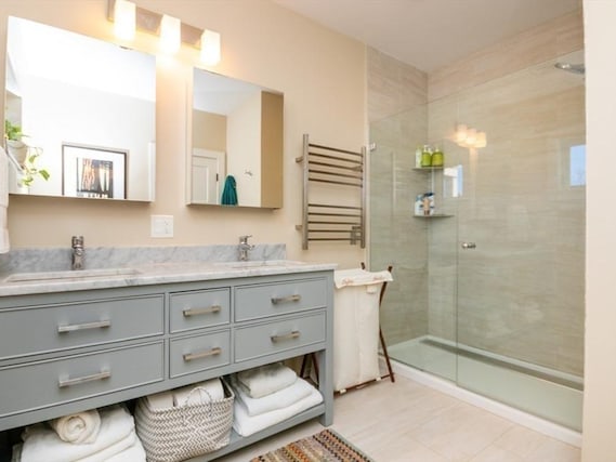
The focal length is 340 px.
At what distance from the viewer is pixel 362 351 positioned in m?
2.17

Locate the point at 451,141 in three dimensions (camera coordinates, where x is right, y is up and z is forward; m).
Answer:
(1.17, 0.73, 2.80)

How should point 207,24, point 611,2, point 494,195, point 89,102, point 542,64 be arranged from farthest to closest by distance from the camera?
point 494,195 → point 542,64 → point 207,24 → point 89,102 → point 611,2

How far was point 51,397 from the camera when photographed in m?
1.05

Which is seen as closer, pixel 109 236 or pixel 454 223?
pixel 109 236

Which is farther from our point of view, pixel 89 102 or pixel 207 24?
pixel 207 24

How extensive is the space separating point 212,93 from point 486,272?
236cm

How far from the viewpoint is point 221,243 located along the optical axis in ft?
6.39

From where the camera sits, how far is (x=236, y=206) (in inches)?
77.7

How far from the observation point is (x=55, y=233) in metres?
1.49

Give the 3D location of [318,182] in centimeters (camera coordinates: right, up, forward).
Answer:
(7, 34, 240)

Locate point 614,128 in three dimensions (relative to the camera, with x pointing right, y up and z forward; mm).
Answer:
(1145, 385, 1315)

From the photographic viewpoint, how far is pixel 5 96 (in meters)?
1.37

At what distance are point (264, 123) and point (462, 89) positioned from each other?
6.33 ft

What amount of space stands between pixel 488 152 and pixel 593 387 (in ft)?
5.89

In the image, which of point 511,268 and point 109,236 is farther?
point 511,268

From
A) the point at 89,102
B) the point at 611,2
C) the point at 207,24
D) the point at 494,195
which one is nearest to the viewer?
the point at 611,2

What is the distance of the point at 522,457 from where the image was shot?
5.21 feet

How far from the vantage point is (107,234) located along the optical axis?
5.27ft

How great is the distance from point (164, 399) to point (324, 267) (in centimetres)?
93

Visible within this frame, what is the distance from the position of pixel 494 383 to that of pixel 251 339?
1698mm

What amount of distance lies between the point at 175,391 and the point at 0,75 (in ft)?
4.99

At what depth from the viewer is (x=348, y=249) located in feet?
8.51
